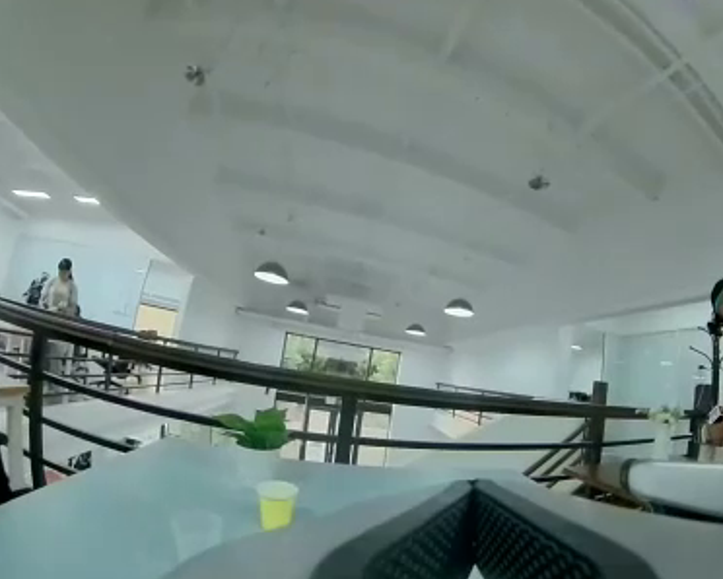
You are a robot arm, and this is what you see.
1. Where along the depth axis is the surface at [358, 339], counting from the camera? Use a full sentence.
The depth at the surface at [358, 339] is 679 centimetres.
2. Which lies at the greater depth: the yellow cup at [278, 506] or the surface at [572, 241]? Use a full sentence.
Ranking the yellow cup at [278, 506] and the surface at [572, 241] by depth, the farther comes out as the surface at [572, 241].
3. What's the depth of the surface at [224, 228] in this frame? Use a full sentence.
The depth of the surface at [224, 228] is 603 centimetres.
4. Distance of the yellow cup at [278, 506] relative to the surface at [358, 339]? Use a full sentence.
The vector from the surface at [358, 339] to the yellow cup at [278, 506] has a length of 640 centimetres.
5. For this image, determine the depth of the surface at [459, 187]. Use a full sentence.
The range from the camera to the surface at [459, 187] is 391 centimetres.
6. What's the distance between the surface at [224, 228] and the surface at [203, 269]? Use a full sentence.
The real-world distance between the surface at [224, 228] and the surface at [203, 269] is approximately 87 centimetres.
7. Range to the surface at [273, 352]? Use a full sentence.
The surface at [273, 352] sits 710 centimetres from the camera.
